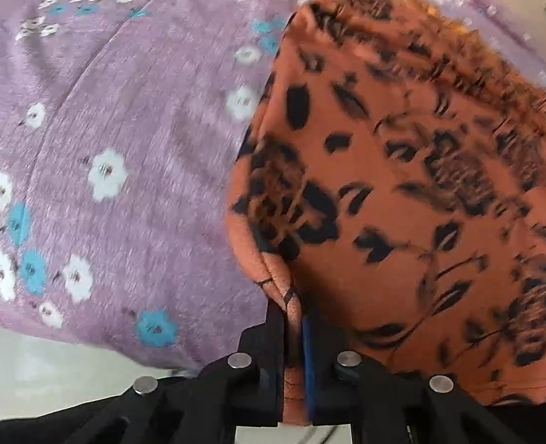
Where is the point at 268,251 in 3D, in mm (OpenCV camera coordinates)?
(-2, 11, 112)

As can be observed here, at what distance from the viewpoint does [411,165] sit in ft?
0.549

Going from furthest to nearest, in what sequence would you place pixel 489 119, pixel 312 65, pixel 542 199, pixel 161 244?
pixel 489 119 > pixel 542 199 > pixel 312 65 > pixel 161 244

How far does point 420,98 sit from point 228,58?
0.483 feet

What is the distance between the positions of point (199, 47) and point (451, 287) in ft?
0.786

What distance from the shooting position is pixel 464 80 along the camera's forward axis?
0.231 m

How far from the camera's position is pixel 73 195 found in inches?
5.10

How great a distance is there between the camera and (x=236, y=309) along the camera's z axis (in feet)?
0.422

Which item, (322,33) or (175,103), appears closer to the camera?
(175,103)

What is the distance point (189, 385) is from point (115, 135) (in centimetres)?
14.0

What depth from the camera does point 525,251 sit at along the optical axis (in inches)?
6.51

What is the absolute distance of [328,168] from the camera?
14.9 cm

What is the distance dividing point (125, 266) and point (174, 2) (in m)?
0.254

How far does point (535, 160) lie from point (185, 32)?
357mm

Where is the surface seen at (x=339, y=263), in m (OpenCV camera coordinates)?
(0.030, 0.019, 0.135)

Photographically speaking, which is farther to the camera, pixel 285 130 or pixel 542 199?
pixel 542 199

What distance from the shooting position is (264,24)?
22.9cm

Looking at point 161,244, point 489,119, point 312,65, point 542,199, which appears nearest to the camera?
point 161,244

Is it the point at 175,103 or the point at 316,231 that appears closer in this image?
the point at 316,231

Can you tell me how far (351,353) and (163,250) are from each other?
0.306 ft

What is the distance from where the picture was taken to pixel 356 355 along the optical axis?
7.4 cm

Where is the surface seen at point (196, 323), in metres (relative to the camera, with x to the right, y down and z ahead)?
(-0.034, 0.045, 0.125)

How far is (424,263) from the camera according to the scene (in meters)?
0.146
